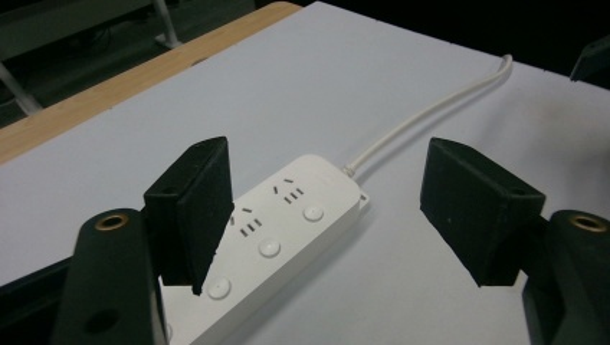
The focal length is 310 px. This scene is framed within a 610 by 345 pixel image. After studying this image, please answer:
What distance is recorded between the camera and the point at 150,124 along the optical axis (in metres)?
0.358

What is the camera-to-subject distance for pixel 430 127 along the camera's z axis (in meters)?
0.337

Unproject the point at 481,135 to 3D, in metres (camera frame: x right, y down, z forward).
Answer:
(0.187, -0.038, 0.326)

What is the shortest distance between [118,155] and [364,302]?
0.283 m

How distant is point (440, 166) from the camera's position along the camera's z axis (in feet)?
0.314

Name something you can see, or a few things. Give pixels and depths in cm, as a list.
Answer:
- power strip [288, 222]: 23.2 cm

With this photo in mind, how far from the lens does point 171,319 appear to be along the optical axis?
0.189 meters

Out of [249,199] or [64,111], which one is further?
[64,111]

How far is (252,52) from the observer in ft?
1.494

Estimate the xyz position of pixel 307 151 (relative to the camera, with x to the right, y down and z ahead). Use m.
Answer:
(0.004, -0.021, 0.321)

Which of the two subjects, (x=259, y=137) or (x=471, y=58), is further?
(x=471, y=58)

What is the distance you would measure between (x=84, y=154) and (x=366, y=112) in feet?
1.020

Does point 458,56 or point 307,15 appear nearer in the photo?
point 458,56

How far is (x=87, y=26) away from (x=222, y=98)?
1.669 metres

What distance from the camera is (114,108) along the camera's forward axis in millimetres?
381

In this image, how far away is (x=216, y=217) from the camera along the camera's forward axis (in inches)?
3.73

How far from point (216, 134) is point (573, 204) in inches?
13.59

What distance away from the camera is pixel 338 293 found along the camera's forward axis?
8.92 inches
